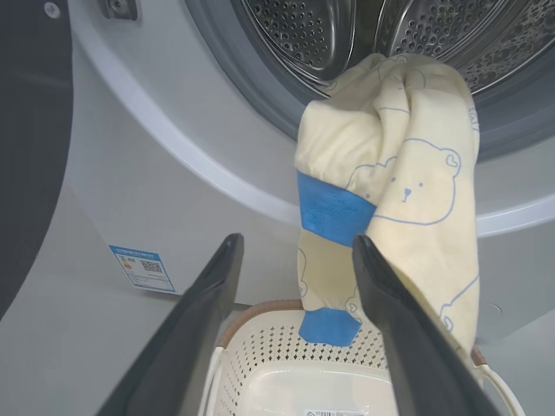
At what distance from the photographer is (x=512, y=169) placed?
22.0 cm

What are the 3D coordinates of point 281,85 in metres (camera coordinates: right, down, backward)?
(0.003, -0.093, -0.211)

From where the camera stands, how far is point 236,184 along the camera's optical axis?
245 millimetres

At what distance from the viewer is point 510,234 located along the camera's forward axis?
24.3 cm

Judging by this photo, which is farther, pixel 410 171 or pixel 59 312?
pixel 59 312

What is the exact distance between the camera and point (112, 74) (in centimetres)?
20.9

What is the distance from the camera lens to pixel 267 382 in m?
0.381

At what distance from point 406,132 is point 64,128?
0.706 ft

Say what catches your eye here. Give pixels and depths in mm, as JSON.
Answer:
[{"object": "grey rubber gasket", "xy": [252, 75], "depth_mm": 208}, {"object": "perforated steel drum", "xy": [303, 34], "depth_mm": 496}]

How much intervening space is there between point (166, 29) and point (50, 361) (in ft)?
1.325

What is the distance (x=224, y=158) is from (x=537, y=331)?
1.931ft

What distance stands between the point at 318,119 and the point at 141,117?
0.139 m

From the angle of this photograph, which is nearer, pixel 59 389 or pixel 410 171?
pixel 410 171

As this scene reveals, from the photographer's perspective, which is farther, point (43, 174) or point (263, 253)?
point (263, 253)

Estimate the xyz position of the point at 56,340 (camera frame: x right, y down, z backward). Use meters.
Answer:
(-0.279, 0.168, -0.372)

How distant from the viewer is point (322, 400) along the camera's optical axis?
368mm

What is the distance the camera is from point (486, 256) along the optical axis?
27.1 centimetres

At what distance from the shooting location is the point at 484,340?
0.429m
